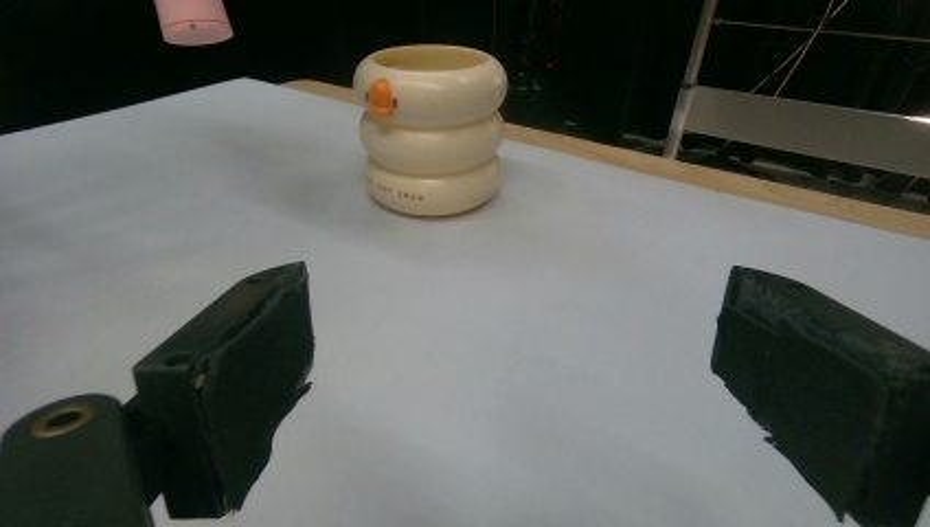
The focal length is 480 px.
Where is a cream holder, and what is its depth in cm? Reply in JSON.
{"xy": [431, 88], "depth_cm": 28.5}
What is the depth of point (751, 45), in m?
1.62
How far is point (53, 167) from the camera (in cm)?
40.1
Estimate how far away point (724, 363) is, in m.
0.09
